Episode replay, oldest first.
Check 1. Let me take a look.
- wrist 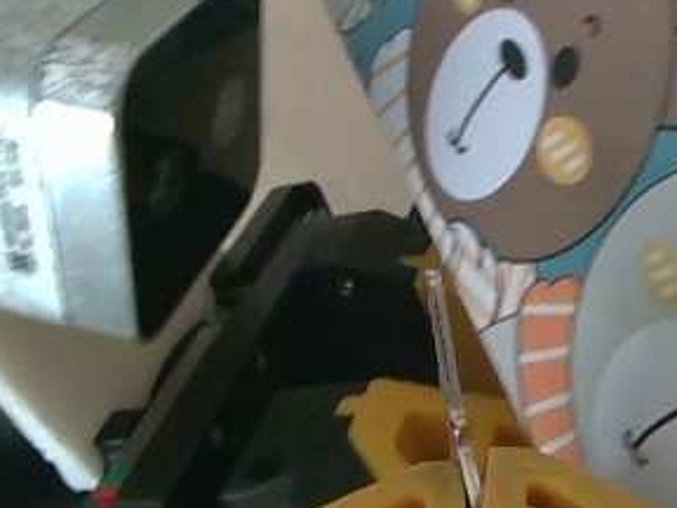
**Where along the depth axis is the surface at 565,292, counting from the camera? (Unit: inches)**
4 inches

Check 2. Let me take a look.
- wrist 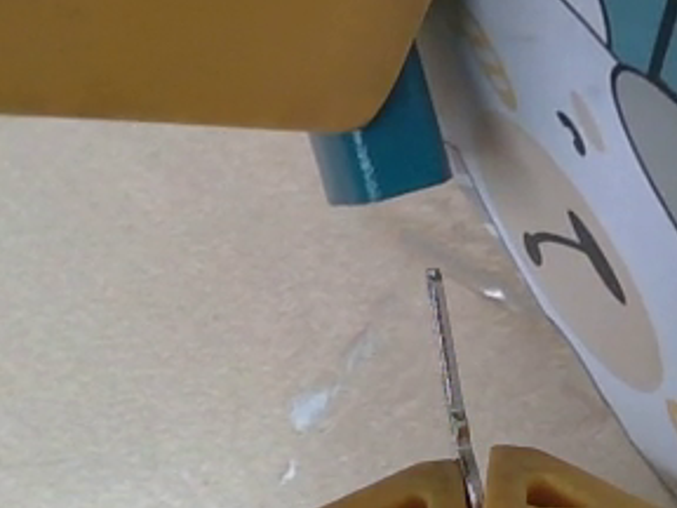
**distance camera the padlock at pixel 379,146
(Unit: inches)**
3 inches

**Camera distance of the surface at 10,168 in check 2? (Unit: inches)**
7 inches

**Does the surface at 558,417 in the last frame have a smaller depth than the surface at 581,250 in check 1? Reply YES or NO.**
NO

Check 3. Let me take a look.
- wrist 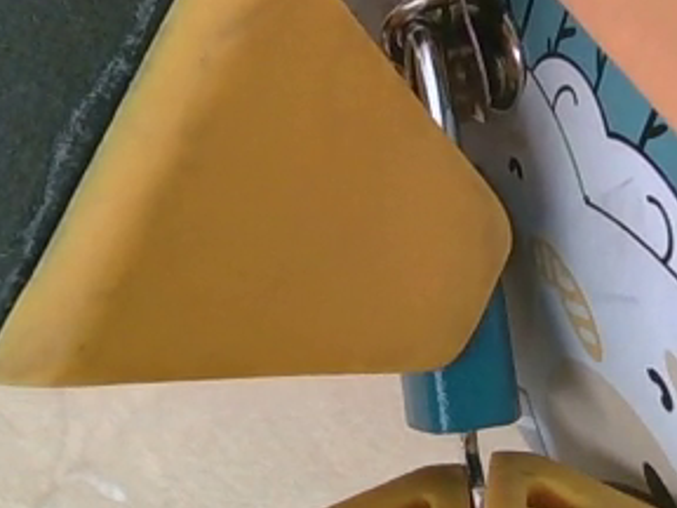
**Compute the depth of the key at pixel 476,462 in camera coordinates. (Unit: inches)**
4 inches

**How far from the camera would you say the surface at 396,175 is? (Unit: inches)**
3 inches

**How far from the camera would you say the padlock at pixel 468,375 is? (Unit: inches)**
3 inches

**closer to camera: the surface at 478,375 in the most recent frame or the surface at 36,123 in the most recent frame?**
The surface at 36,123 in the most recent frame

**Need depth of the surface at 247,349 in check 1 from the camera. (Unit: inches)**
6 inches

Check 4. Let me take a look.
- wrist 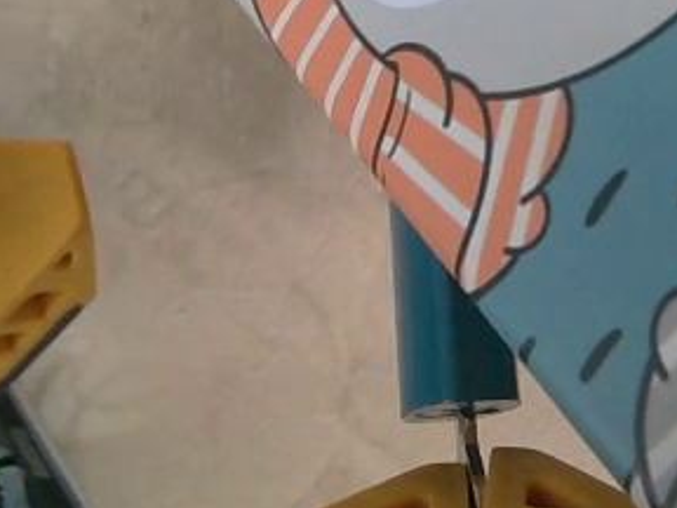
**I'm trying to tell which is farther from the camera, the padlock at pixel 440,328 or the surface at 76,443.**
The surface at 76,443

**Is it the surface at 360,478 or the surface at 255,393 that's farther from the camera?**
The surface at 255,393

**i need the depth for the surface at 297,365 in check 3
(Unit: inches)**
3 inches

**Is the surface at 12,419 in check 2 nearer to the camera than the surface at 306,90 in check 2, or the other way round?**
The surface at 306,90 in check 2

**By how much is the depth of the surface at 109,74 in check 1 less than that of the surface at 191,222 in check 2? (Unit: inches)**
3 inches

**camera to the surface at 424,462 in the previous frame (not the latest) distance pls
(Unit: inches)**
8 inches

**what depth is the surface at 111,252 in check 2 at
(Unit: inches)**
7 inches

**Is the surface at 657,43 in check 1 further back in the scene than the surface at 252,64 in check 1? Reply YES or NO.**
NO

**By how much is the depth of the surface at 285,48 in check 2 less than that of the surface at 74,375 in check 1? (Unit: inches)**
3 inches

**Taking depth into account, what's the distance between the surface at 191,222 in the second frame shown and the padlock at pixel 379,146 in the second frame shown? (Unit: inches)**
4 inches

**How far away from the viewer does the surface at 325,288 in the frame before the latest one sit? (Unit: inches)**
3 inches

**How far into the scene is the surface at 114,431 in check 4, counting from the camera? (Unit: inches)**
15 inches

